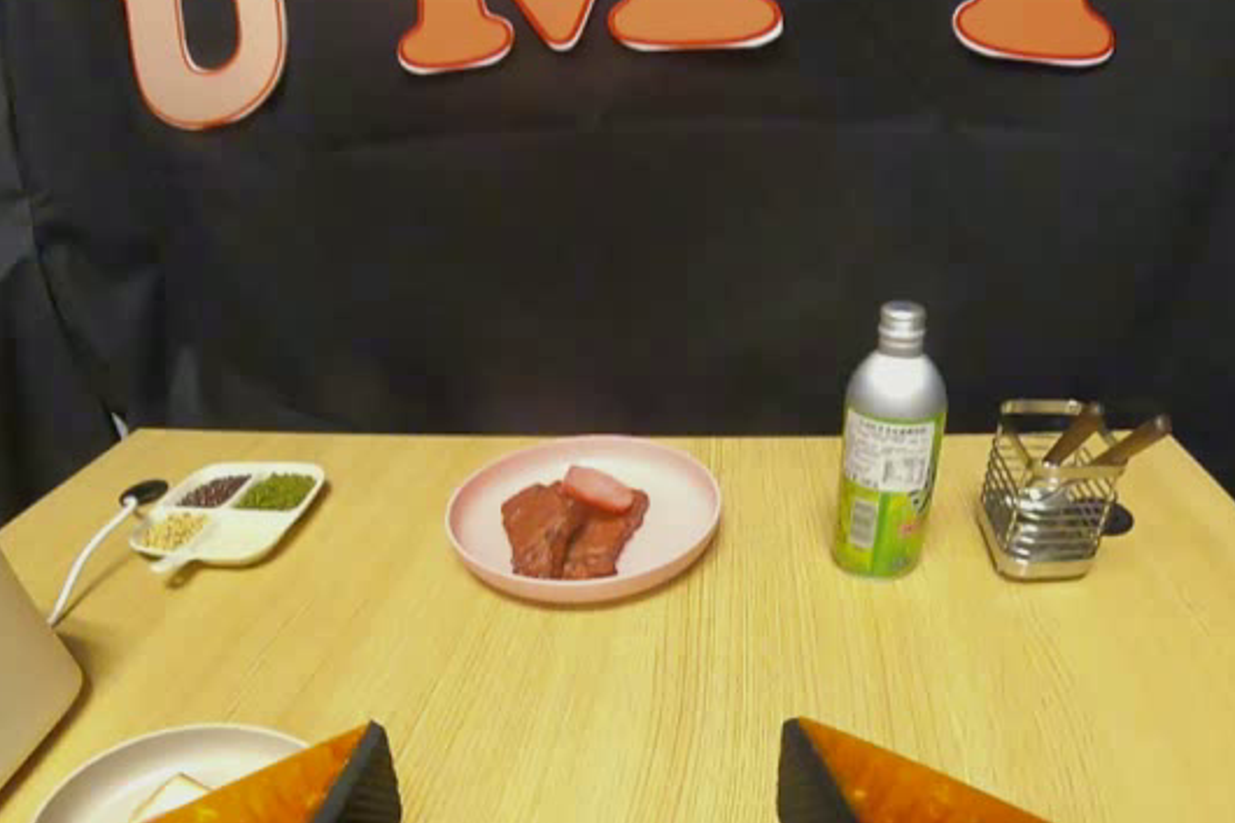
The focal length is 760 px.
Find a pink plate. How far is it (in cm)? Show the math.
Location: (653, 467)
Endpoints: (446, 519), (716, 519)
Span in pixels = 716 - 446 = 270 px
Physical span ≈ 20.5 cm
Distance = focal length * physical span / span in pixels = 760 * 20.5 / 270 = 57.7 cm
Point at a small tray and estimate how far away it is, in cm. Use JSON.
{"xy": [238, 530], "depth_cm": 58.4}
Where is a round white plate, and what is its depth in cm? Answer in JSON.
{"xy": [217, 751], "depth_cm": 33.4}
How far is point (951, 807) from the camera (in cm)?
9.8
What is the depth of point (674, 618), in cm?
45.9
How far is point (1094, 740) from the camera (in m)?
0.302
